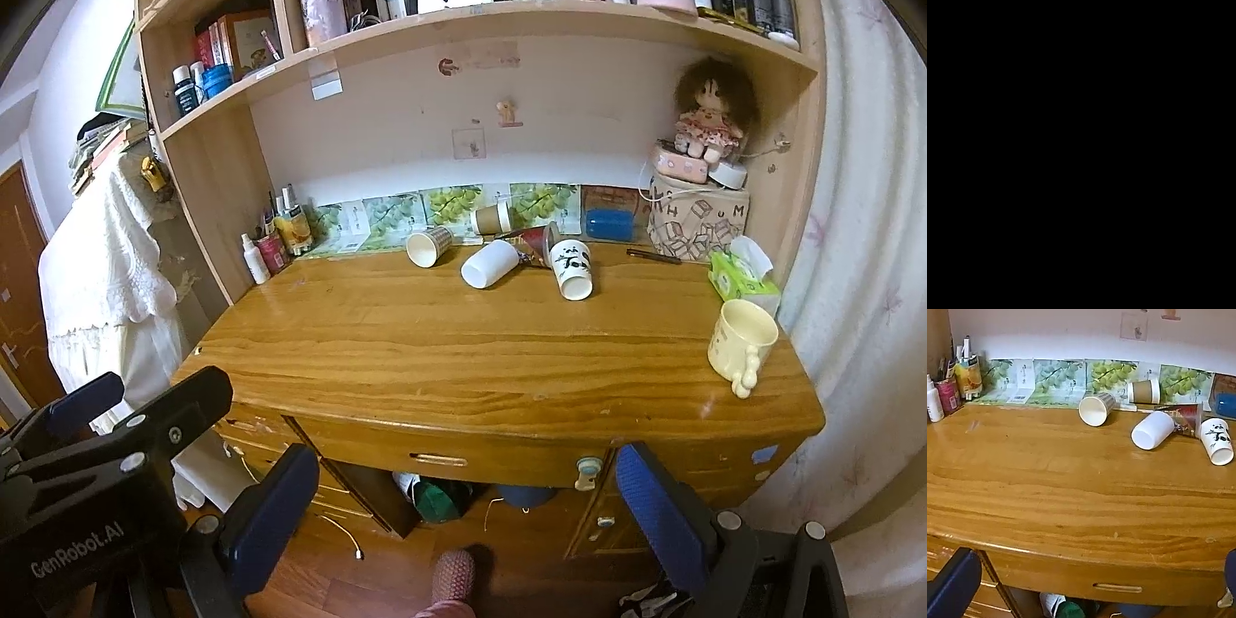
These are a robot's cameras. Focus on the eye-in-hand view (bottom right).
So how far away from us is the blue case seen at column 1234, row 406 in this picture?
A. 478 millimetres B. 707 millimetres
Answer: B
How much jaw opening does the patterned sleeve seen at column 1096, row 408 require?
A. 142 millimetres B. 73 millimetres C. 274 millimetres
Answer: B
